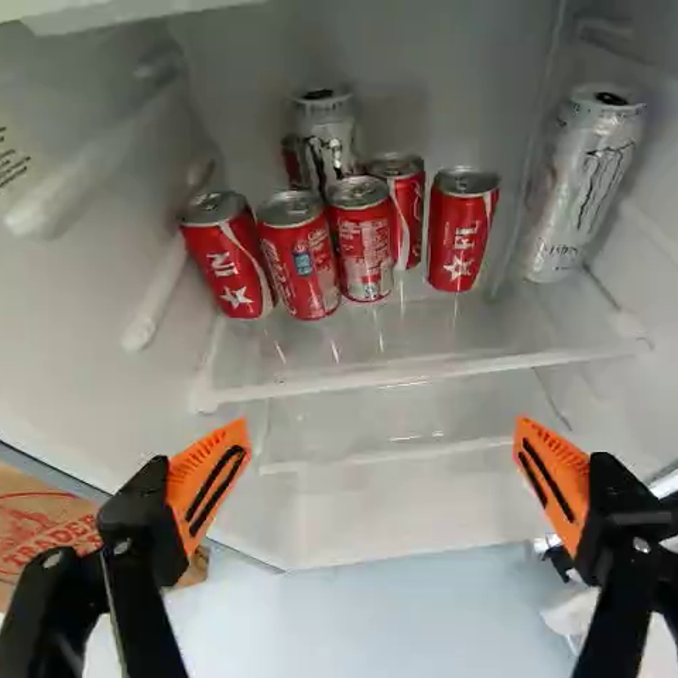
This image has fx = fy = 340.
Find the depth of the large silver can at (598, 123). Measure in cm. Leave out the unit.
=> 23.4
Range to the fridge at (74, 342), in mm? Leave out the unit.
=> 175
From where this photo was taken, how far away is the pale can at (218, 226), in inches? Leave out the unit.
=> 10.1
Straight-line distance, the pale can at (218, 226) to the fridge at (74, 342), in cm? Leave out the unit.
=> 12.9
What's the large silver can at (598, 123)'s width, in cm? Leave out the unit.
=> 6.6
